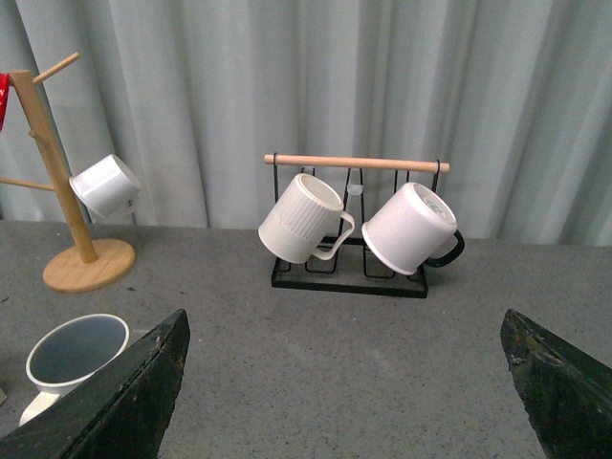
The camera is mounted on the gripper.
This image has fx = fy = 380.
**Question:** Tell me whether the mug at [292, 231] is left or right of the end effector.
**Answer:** Left

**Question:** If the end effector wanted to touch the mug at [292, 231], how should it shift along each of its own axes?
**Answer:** Left by 2.8 cm / down by 17.2 cm / forward by 34.7 cm

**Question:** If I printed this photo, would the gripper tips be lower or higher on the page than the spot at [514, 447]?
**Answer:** Higher

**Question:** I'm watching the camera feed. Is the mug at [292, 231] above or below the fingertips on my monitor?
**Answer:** Above

